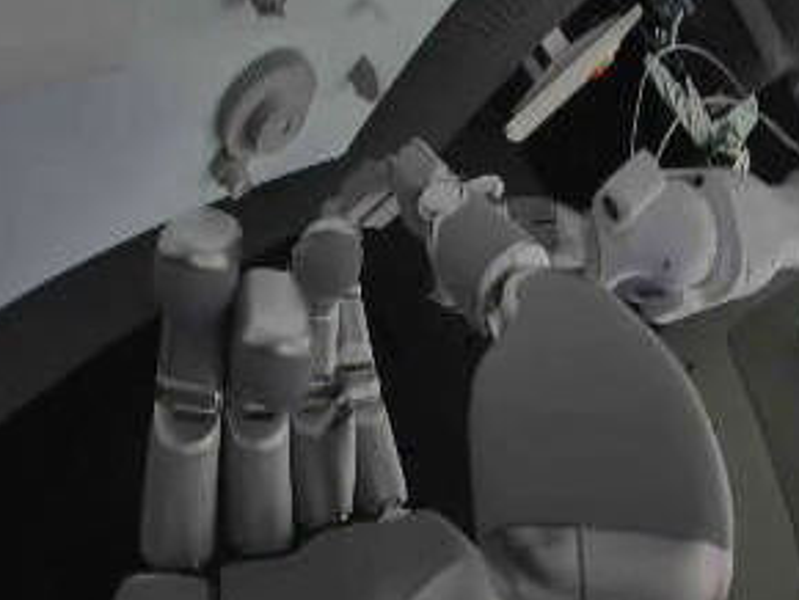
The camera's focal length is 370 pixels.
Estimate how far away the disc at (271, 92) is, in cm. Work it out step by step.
Real span ≈ 5.3 cm
Edge pixels: (241, 155), (291, 54)
Apparent span = √((291 - 241)² + (155 - 54)²) = 113 px
Depth = focal length · real span / apparent span = 370 · 5.3 / 113 = 17.4 cm
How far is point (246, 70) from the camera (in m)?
0.159
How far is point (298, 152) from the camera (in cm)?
28.4
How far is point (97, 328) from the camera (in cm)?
22.0
